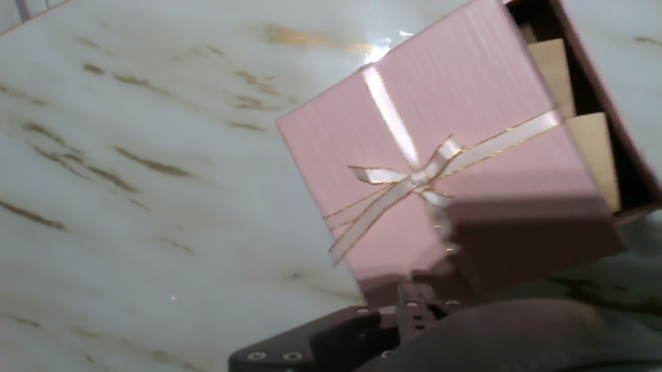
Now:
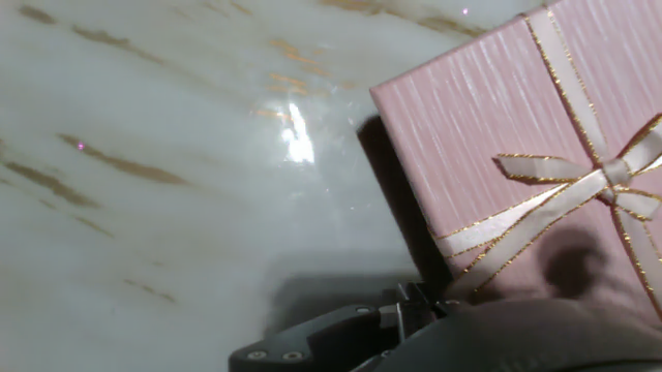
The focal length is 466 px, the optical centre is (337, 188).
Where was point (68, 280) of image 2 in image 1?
[129, 238]
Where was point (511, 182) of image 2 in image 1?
[362, 182]
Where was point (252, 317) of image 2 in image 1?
[239, 262]
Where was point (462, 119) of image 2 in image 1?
[329, 141]
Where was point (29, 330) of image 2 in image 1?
[111, 267]
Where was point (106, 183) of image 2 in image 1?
[144, 177]
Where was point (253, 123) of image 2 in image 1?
[230, 132]
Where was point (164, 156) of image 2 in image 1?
[176, 158]
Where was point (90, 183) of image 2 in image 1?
[135, 177]
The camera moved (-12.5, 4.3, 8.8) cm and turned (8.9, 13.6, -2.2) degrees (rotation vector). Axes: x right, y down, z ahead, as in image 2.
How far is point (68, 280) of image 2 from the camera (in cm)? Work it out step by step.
Match in image 1: (129, 238)
Lens distortion: small
Corrected for the turn = (129, 238) rotated by (-8.9, -13.6, 2.2) degrees = (-36, 315)
Shift in x = -36 - 68 = -104 px
Pixels from centre = -36 - 337 = -373 px
Depth = (focal length * move right - pixels from centre * move ahead) / shift = (466 * (-12.5) - (-373) * 8.8) / (-104) = (-5825 - (-3282.4)) / (-104) = -2542.6 / (-104) = 24.4 cm
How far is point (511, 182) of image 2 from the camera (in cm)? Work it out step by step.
Match in image 1: (362, 182)
Lens distortion: small
Corrected for the turn = (362, 182) rotated by (-8.9, -13.6, 2.2) degrees = (249, 254)
Shift in x = 249 - 511 = -262 px
Pixels from centre = 249 - 337 = -88 px
Depth = (focal length * move right - pixels from centre * move ahead) / shift = (466 * (-12.5) - (-88) * 8.8) / (-262) = (-5825 - (-774.4)) / (-262) = -5050.6 / (-262) = 19.3 cm
